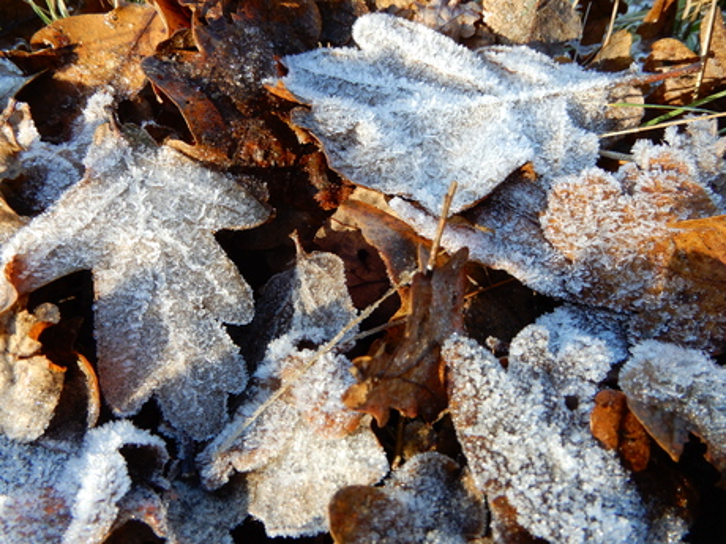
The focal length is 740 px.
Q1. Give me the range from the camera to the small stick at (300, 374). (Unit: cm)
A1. ~19.2 cm

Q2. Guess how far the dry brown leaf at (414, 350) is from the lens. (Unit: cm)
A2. ~17.9 cm

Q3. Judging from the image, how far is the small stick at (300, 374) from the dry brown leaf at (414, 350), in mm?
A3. ~32 mm

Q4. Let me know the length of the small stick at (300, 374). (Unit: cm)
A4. ~6.2 cm

